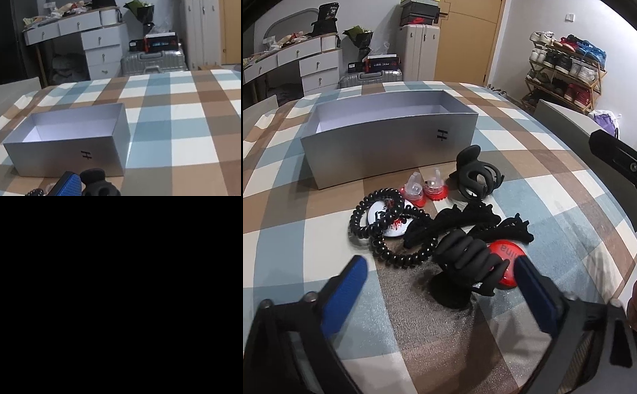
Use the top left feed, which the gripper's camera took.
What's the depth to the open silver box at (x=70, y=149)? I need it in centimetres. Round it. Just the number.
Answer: 25
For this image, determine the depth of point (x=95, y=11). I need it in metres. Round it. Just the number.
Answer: 1.62
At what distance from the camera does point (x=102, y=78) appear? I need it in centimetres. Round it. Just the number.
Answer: 186
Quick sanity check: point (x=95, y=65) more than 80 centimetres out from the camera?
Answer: yes
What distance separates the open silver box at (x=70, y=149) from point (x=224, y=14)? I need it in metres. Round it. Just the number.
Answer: 2.14
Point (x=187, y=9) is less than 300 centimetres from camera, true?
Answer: yes
